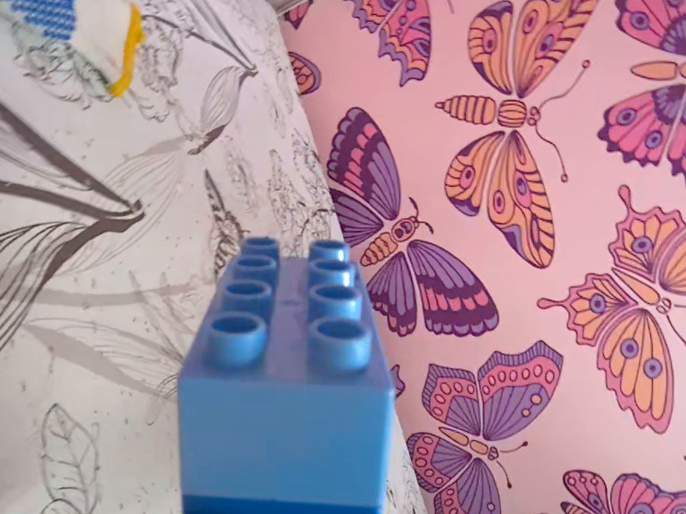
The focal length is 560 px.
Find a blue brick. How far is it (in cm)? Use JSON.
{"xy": [283, 424], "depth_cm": 8.3}
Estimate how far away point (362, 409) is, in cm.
8.2
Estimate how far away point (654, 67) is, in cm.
63.3
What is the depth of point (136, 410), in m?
0.257
